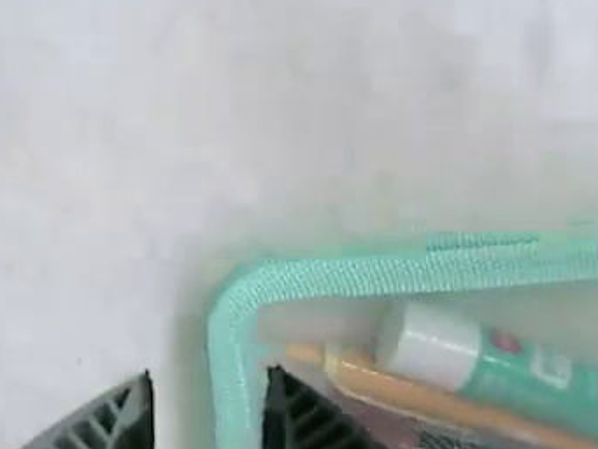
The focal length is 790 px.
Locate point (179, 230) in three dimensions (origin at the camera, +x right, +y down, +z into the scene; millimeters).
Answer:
(-33, 2, 216)

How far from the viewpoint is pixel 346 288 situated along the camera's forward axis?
0.212 metres

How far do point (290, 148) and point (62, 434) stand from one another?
12.2 cm

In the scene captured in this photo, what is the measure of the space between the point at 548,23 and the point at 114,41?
11.1 cm

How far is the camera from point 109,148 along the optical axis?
0.208m

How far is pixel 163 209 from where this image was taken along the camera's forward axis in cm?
21.4

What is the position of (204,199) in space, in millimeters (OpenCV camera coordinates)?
(-26, -7, 215)

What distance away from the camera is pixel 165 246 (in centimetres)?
21.7

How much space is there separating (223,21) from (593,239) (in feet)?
0.364

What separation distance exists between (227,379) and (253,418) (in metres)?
0.015

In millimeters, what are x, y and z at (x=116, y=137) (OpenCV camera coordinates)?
(-48, -23, 208)

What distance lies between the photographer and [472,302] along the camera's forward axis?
229 mm

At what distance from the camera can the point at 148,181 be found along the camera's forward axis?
212 millimetres

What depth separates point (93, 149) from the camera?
20.8cm

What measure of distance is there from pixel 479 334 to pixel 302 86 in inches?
3.28

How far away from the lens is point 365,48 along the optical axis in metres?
0.210

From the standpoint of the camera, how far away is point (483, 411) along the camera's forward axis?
9.08 inches

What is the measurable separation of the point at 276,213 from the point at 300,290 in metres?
0.023
